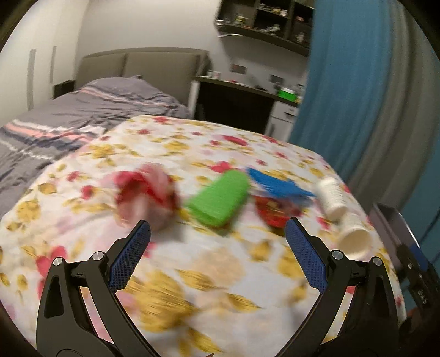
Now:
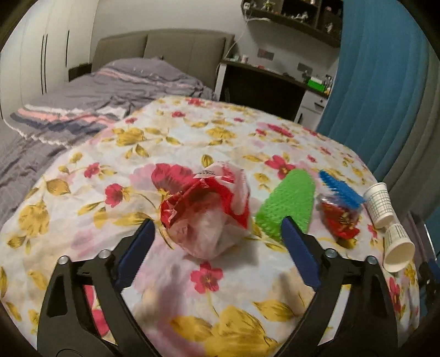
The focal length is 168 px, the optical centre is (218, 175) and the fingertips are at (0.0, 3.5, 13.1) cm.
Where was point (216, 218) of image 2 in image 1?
[144, 202]
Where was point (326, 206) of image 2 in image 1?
[256, 198]
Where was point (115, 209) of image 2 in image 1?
[87, 201]
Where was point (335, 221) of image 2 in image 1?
[265, 211]
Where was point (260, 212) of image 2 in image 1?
[191, 203]
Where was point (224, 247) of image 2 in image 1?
[155, 226]
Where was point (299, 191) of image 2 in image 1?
[228, 187]
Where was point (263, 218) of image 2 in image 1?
[193, 208]
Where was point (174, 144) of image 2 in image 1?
[136, 156]
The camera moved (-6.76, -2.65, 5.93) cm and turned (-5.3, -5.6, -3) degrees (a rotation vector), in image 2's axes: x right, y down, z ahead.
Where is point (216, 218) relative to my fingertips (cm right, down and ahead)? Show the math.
In image 1: (144, 202)
Lens distortion: too large to triangulate
Depth ≈ 12.4 cm
Right of the camera = (x - centre x) · depth / focal length = (216 - 218) · 12.4 / 168 = -0.1 cm
Down from the camera = (y - centre y) · depth / focal length = (218 - 175) · 12.4 / 168 = 3.2 cm
From the fingertips = (right, down, depth) - fingertips = (-0.1, 3.2, 12.4) - (0.0, 3.5, 13.1) = (-0.1, -0.3, -0.7) cm
Would the fingertips close on that exact spot? yes
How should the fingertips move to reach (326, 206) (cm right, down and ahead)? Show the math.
In image 1: (256, 198)
Lens distortion: too large to triangulate
Depth ≈ 19.8 cm
Right of the camera ≈ 15.1 cm
Down from the camera ≈ 4.4 cm
From the fingertips = (right, down, depth) - fingertips = (15.1, 4.4, 19.8) - (0.0, 3.5, 13.1) = (15.1, 0.9, 6.7) cm
Would the fingertips close on that exact spot? no
